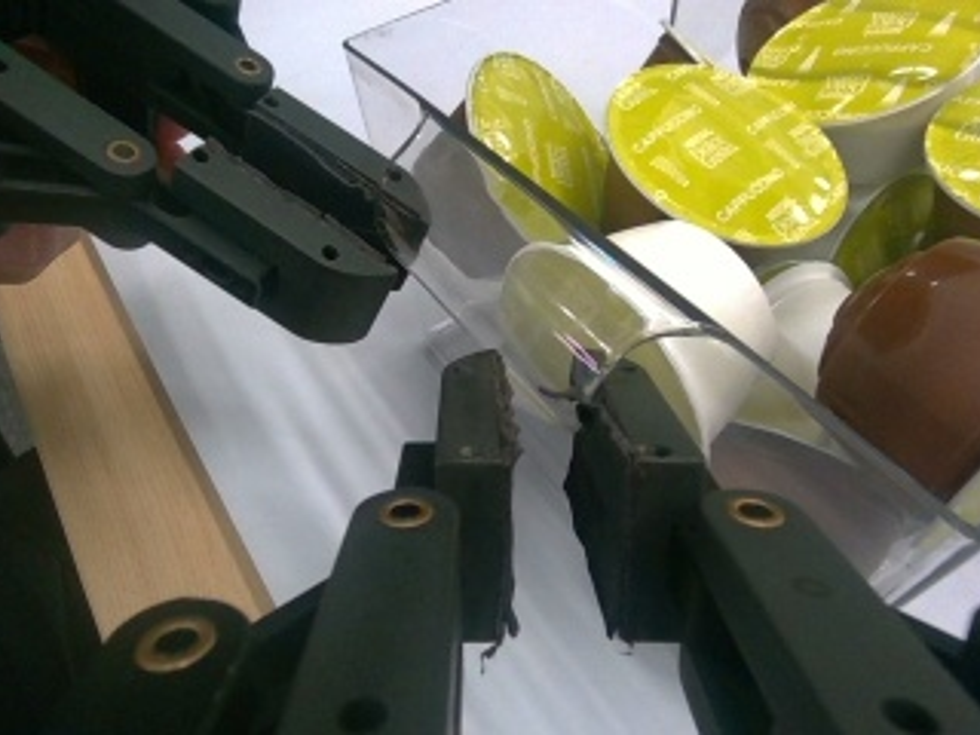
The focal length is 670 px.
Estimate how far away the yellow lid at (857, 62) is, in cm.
15.0
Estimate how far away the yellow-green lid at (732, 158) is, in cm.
13.6
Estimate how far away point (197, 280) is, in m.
0.25
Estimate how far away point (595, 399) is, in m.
0.09
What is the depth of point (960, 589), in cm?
15.9
